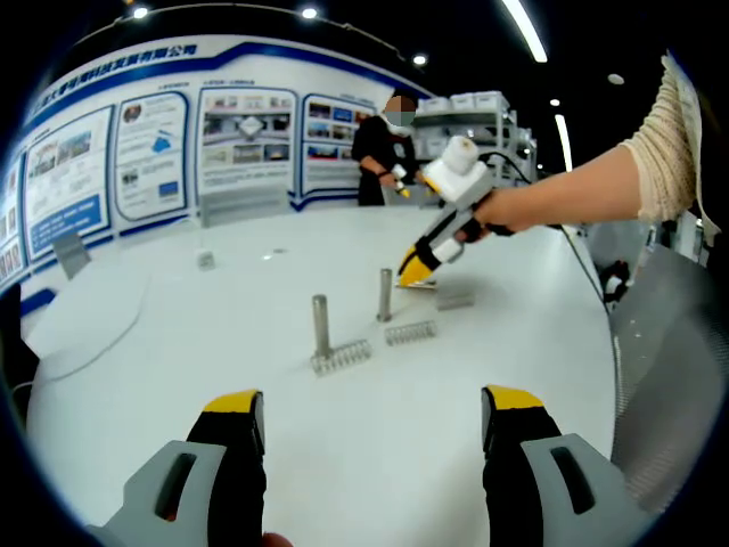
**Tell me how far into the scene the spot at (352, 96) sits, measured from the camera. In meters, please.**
About 2.152 meters

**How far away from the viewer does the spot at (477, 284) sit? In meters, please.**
About 0.364 meters

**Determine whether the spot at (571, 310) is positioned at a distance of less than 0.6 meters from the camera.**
Yes

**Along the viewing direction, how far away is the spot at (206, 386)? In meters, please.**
About 0.152 meters

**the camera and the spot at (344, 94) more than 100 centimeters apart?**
Yes

